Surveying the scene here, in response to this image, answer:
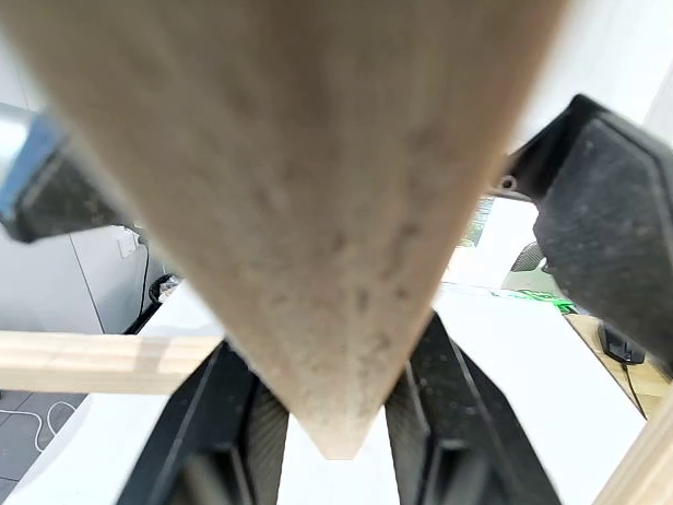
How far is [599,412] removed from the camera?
1.426 ft

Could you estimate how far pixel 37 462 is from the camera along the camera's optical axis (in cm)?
31.0

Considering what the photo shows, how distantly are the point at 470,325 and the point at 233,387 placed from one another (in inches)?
23.03

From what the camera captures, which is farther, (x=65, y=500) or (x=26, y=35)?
(x=65, y=500)

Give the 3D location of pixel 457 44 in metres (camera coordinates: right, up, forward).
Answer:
(0.011, 0.020, 0.033)

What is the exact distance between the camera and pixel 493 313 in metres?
0.615

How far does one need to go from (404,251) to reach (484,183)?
0.014 meters

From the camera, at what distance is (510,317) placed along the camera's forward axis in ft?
1.999

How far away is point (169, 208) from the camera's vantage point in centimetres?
4.2

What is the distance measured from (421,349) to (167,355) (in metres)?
0.097

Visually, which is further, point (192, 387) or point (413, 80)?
point (192, 387)

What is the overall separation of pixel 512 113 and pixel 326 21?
0.079 ft

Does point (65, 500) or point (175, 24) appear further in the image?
point (65, 500)

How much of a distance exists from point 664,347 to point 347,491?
329 millimetres

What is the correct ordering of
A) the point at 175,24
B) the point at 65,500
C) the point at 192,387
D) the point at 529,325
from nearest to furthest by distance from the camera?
1. the point at 175,24
2. the point at 192,387
3. the point at 65,500
4. the point at 529,325

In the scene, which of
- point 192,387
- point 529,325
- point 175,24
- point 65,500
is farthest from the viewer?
point 529,325

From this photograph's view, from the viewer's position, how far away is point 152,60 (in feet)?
0.112

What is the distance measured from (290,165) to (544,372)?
0.587 m

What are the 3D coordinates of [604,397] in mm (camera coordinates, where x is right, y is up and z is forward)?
(380, -205, 459)

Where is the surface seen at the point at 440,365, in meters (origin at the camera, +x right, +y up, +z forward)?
(0.020, -0.022, 0.064)

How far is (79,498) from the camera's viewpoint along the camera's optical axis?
28.9 cm

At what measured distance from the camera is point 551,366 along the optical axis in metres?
0.504

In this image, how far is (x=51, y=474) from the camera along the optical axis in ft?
0.995
